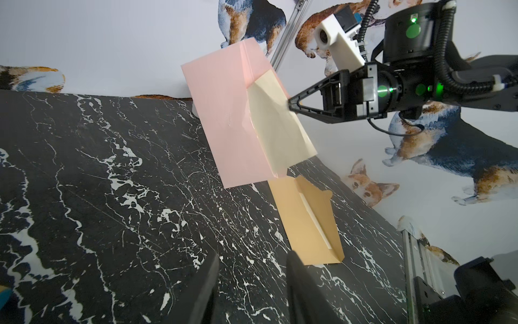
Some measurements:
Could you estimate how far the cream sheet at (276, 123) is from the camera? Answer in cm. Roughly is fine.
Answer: 26 cm.
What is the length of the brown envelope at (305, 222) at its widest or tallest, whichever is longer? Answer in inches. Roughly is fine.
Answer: 8 in.
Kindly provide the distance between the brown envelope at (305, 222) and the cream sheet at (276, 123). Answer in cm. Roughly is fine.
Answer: 24 cm.
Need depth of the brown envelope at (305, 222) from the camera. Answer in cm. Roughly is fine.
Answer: 40 cm.
